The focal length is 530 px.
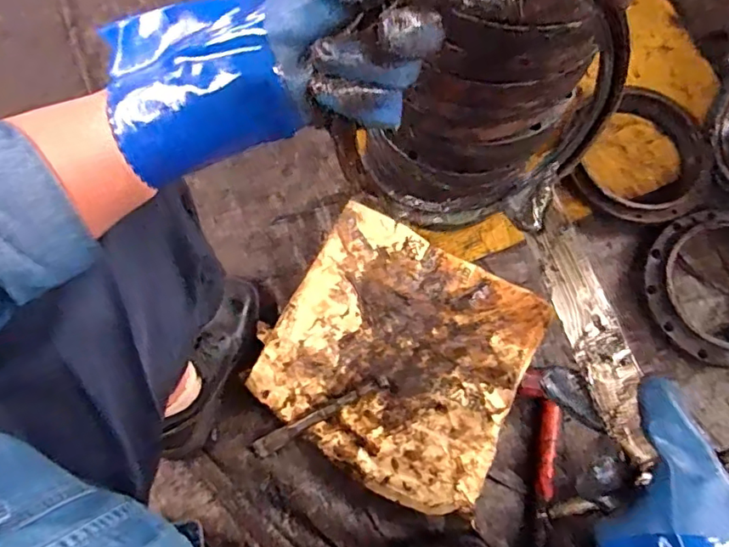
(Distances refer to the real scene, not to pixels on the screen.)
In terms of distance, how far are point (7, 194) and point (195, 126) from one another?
10.6 centimetres

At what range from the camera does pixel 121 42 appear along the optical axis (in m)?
0.32

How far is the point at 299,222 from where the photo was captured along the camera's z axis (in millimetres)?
865

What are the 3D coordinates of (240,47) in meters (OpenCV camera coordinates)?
(-0.067, -0.122, 0.298)

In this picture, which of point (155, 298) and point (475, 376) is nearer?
point (155, 298)

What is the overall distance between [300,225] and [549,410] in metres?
0.47

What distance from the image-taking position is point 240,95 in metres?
0.31

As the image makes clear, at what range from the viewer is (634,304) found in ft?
2.64

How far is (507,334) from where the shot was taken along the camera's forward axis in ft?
2.41

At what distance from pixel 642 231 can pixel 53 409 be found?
821 millimetres

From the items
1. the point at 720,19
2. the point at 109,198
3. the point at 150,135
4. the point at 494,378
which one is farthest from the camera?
the point at 720,19

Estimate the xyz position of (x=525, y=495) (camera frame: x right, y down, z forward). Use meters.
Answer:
(0.224, 0.309, 0.718)

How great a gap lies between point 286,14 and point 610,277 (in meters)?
0.70

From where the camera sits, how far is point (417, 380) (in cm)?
76.2

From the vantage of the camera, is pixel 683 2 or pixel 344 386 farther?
pixel 683 2

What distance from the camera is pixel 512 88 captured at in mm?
510

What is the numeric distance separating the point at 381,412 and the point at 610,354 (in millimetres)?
458

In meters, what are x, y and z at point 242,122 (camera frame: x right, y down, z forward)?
(-0.072, -0.090, 0.325)

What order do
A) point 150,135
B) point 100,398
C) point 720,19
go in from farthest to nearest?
point 720,19 > point 100,398 > point 150,135

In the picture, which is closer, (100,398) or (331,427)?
(100,398)

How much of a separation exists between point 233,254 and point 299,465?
337mm

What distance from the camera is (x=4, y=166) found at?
0.30m

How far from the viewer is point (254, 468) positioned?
0.74 m
